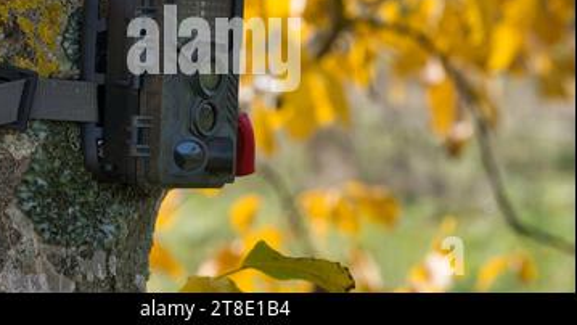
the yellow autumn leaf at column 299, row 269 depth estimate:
1.3 m
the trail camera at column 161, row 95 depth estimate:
1.2 m
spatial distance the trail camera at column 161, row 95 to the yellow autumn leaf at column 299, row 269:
0.2 m
